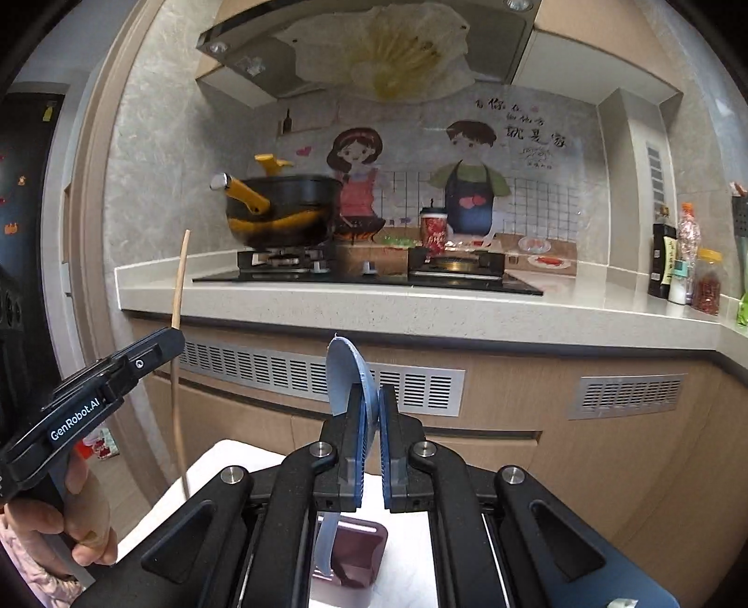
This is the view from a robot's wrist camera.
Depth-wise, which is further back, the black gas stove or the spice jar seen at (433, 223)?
spice jar
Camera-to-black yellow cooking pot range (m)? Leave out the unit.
0.565
